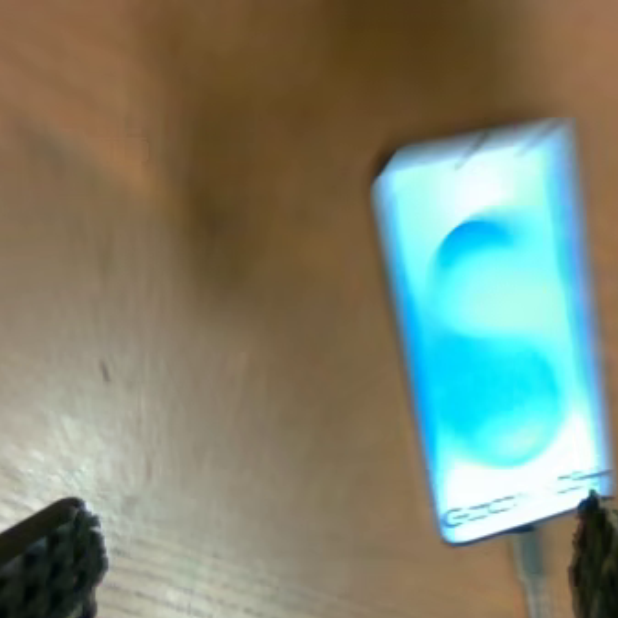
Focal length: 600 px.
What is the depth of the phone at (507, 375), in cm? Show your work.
Real size ≈ 16.4 cm
Endpoints: (468, 135), (532, 522)
Apparent size = √((532 - 468)² + (522 - 135)²) = 392 px
Depth = focal length · real size / apparent size = 600 · 16.4 / 392 = 25.1 cm
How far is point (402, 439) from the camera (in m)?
0.243
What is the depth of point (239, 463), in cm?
22.9
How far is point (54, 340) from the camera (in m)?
0.209
